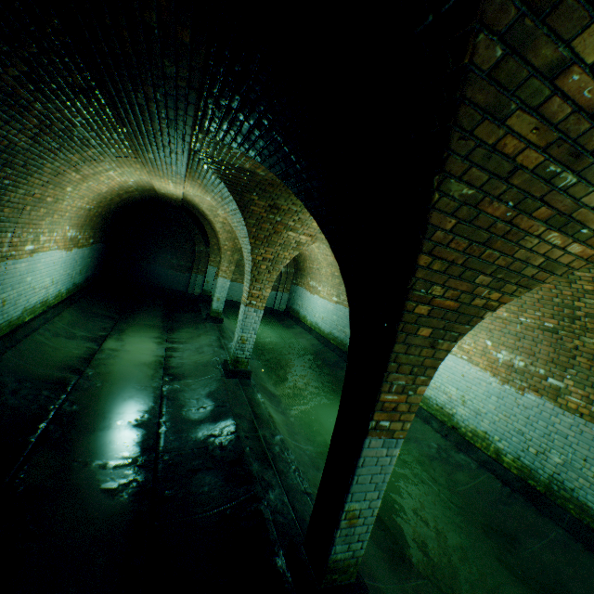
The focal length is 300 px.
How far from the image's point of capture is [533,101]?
1.22 m

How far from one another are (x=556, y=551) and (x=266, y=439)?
16.0ft

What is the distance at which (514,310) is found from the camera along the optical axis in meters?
6.06

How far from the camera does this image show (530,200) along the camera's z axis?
66.8 inches

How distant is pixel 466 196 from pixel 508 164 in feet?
0.73

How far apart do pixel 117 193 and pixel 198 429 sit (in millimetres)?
8122

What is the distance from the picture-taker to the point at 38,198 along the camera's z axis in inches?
224

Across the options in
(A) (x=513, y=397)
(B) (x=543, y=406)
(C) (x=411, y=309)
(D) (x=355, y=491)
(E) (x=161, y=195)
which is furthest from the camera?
(E) (x=161, y=195)

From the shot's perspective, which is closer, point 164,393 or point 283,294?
point 164,393

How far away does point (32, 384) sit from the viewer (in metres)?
5.56

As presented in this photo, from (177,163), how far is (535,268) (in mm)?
5234

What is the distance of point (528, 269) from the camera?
7.26ft

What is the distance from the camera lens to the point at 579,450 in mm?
5047

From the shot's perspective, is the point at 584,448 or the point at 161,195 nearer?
the point at 584,448

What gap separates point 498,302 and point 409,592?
3.70 m

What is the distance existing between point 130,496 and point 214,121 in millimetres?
4838

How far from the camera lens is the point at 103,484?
13.4ft

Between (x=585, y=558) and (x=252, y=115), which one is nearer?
(x=252, y=115)

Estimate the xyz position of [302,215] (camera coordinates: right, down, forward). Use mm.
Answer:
(104, -1655, 6051)

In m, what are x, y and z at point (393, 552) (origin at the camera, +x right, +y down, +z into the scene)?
(1.33, 3.50, 4.06)

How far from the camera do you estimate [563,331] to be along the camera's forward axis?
5332mm

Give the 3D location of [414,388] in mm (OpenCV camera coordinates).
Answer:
(1048, 816, 2650)

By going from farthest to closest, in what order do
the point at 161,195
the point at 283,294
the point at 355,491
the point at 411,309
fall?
the point at 283,294 > the point at 161,195 > the point at 355,491 > the point at 411,309
